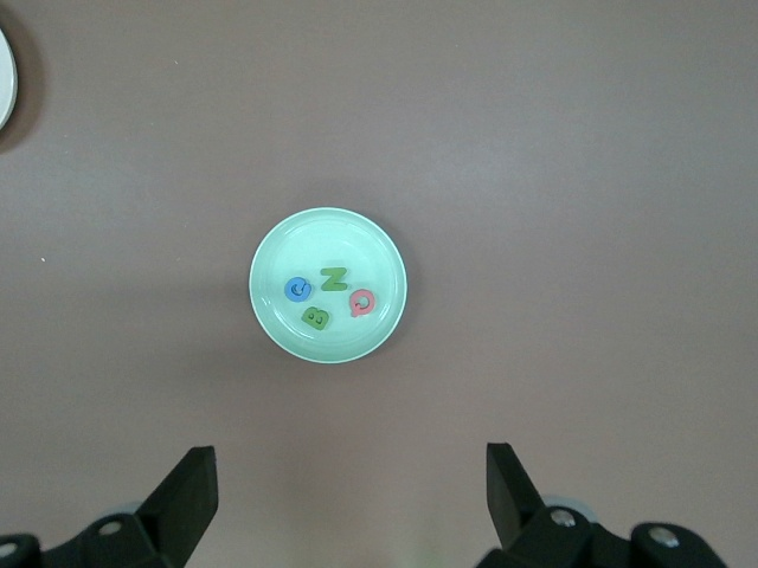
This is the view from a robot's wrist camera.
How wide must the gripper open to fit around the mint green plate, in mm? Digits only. 198
